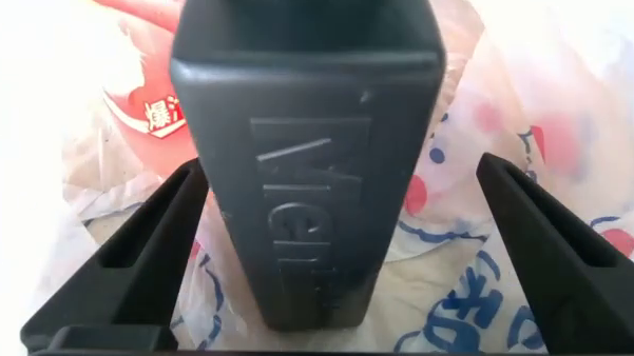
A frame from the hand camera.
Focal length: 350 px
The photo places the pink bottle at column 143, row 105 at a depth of 11 centimeters.
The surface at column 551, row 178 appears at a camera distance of 13 centimeters.
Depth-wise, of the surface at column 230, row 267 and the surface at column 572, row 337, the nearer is the surface at column 572, row 337.
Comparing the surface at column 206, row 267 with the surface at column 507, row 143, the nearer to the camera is the surface at column 206, row 267.
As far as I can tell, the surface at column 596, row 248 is 8 centimeters from the camera.
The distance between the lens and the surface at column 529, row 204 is 9 centimeters.
